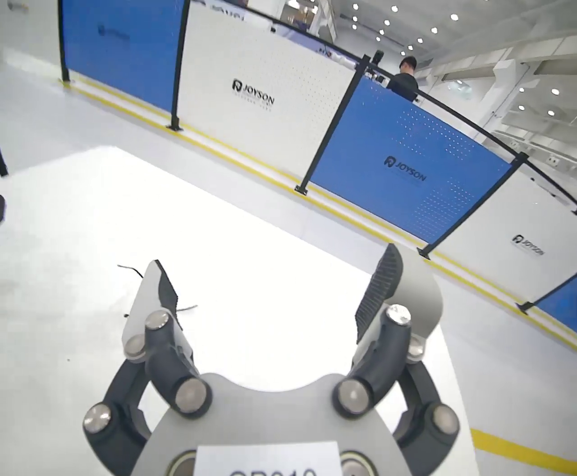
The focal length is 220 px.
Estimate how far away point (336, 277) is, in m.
0.507
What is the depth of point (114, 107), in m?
2.104
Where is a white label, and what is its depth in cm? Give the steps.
Position in the image: (299, 458)
Edge pixels: (196, 458), (339, 458)
Size in pixels = 339 - 196 = 143 px
Actual size ≈ 3.2 cm
Distance = focal length · actual size / size in pixels = 220 · 3.2 / 143 = 4.9 cm
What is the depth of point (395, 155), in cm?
177.1
